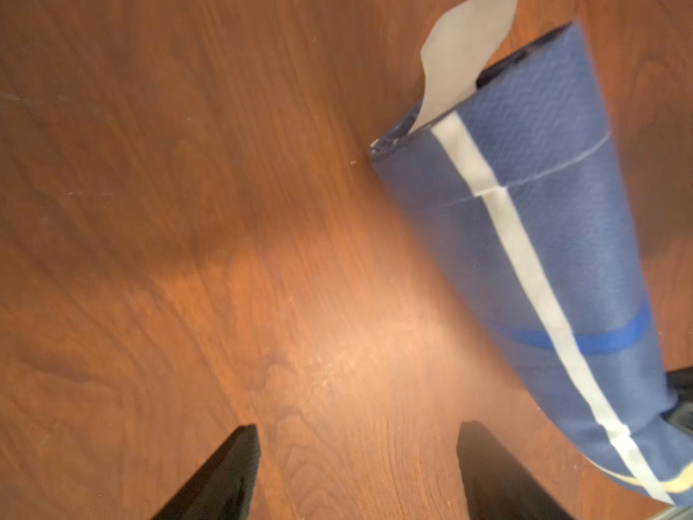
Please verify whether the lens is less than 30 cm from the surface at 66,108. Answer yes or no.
yes
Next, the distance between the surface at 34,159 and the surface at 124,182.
Straight-line distance, the surface at 34,159 to the surface at 124,182: 3.2 cm.
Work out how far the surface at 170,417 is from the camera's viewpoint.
Along the camera's viewing axis, the surface at 170,417 is 16.6 cm out.
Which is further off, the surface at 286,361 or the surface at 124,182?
In this photo, of the surface at 286,361 and the surface at 124,182, the more distant one is the surface at 286,361.
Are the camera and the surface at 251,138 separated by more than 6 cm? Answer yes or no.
yes
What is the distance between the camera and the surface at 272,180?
Looking through the camera, the surface at 272,180 is about 14.7 cm away.
